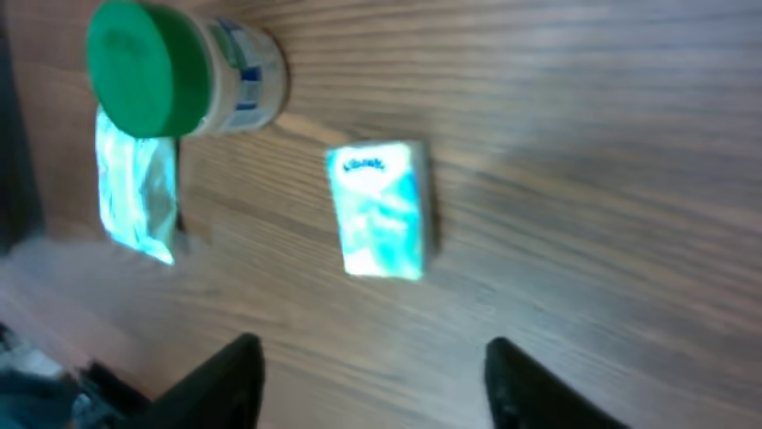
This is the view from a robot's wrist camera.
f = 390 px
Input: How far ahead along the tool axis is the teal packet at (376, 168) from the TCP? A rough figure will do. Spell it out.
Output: One hundred twenty-three millimetres
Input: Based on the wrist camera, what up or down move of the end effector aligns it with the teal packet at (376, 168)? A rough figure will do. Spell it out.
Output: Eight millimetres up
